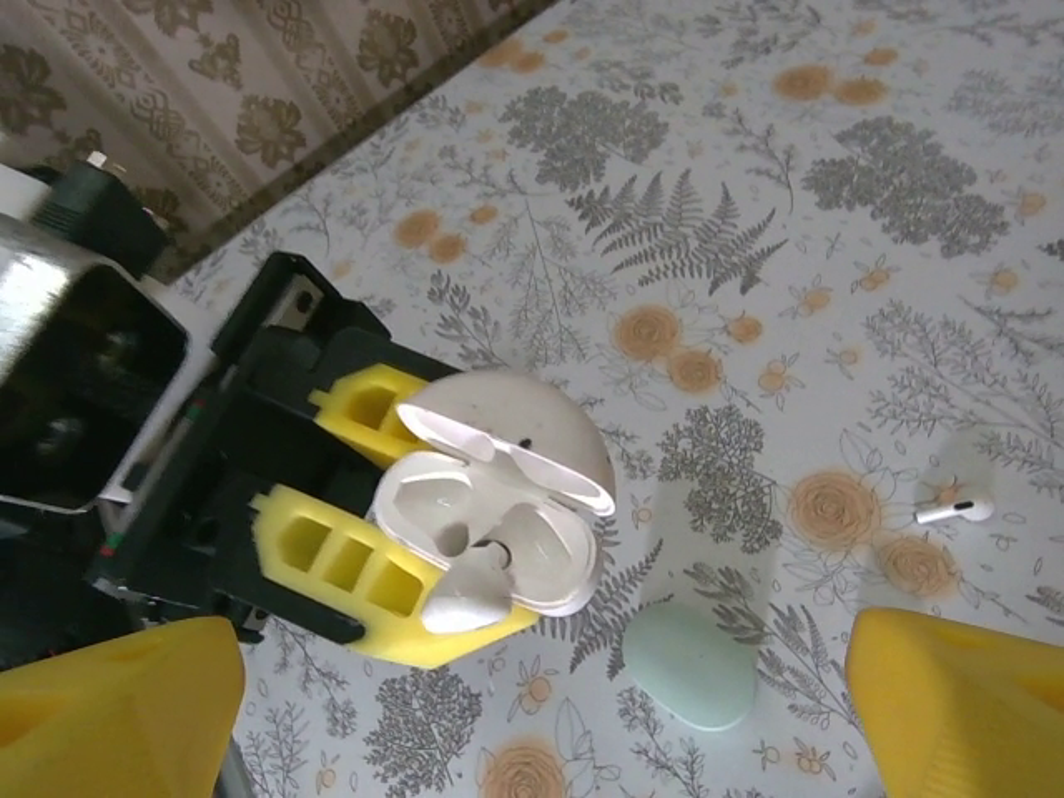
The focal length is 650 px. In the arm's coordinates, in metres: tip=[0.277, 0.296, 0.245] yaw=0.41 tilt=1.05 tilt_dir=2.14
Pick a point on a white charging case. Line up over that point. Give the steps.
White charging case: pixel (492, 512)
Going straight down, the gripper lands at: (687, 765)
Error right in the picture ≈ -0.016 m
Error up in the picture ≈ 0.032 m
Picture right, in the arm's axes = (cos(yaw), sin(yaw)) = (cos(0.41), sin(0.41)) = (0.917, 0.399)
Picture up, in the arm's axes = (-sin(yaw), cos(yaw)) = (-0.399, 0.917)
Move = error right * picture right + error up * picture up = -0.016 * (0.917, 0.399) + 0.032 * (-0.399, 0.917) = (-0.027, 0.023) m
Target = tip + move = (0.277, 0.296) + (-0.027, 0.023) = (0.250, 0.319) m
Length of the move = sqrt((-0.027)^2 + 0.023^2) = 0.035 m
Lined up already (within 0.02 m)? 0.035 >= 0.02, so no
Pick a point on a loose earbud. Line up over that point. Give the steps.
Loose earbud: pixel (953, 511)
Going straight down, the gripper lands at: (687, 765)
Error right in the picture ≈ 0.133 m
Error up in the picture ≈ 0.093 m
Picture right, in the arm's axes = (cos(yaw), sin(yaw)) = (cos(0.41), sin(0.41)) = (0.917, 0.399)
Picture up, in the arm's axes = (-sin(yaw), cos(yaw)) = (-0.399, 0.917)
Move = error right * picture right + error up * picture up = 0.133 * (0.917, 0.399) + 0.093 * (-0.399, 0.917) = (0.085, 0.138) m
Target = tip + move = (0.277, 0.296) + (0.085, 0.138) = (0.362, 0.434) m
Length of the move = sqrt(0.085^2 + 0.138^2) = 0.162 m
Lined up already (within 0.02 m)? 0.162 >= 0.02, so no
